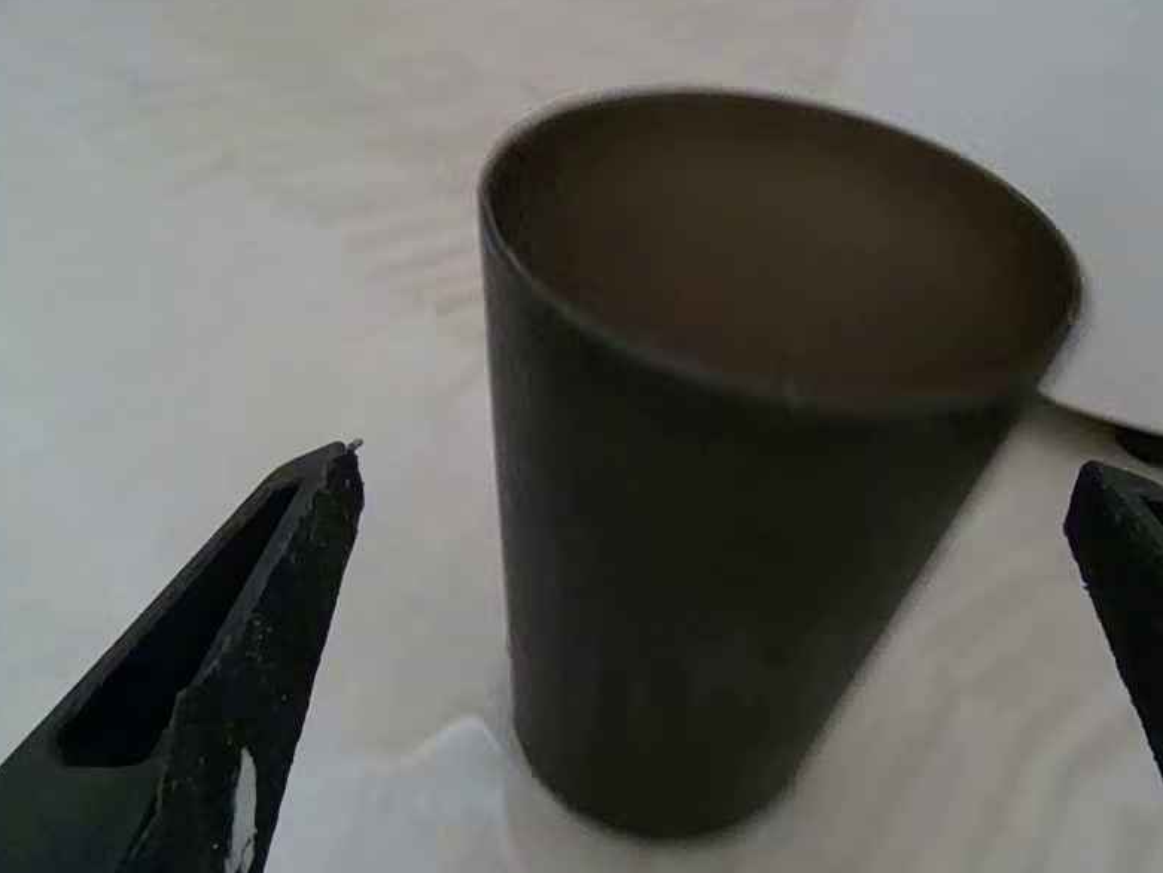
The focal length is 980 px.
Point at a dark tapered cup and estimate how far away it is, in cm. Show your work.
Location: (782, 289)
Opposite edges: (769, 99), (814, 742)
Span in pixels = sqrt((814 - 769)^2 + (742 - 99)^2) = 645 px
Real span: about 11.3 cm
Depth = focal length * real span / span in pixels = 980 * 11.3 / 645 = 17.2 cm
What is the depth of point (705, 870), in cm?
19.6
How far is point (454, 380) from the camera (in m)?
0.31
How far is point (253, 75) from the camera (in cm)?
46.6
